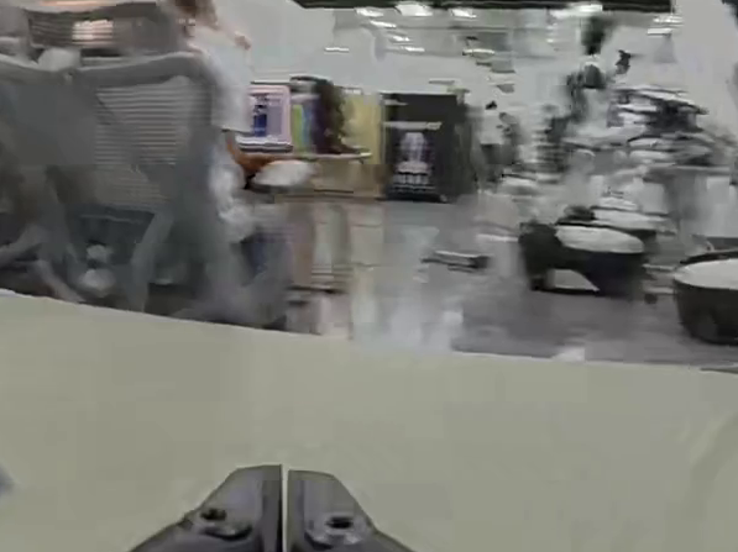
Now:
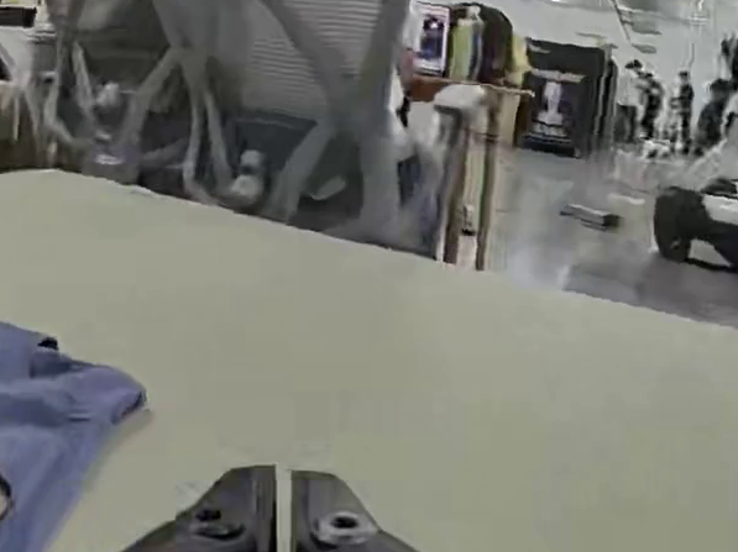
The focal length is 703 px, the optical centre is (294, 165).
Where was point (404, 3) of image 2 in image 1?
[219, 97]
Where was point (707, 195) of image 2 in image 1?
[561, 226]
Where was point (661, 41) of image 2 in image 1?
[518, 78]
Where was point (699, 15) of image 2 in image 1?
[551, 49]
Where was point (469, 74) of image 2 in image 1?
[304, 147]
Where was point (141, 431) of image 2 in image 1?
[2, 498]
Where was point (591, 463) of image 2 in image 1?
[378, 490]
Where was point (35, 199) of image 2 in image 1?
out of view
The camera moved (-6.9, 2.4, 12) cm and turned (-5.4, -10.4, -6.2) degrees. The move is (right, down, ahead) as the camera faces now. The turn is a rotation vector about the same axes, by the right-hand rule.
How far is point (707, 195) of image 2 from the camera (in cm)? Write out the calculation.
In image 1: (561, 226)
Lens distortion: too large to triangulate
Depth by eye ≈ 317.2 cm
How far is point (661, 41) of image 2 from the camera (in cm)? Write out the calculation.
In image 1: (518, 78)
Lens distortion: too large to triangulate
Depth by eye ≈ 686.6 cm
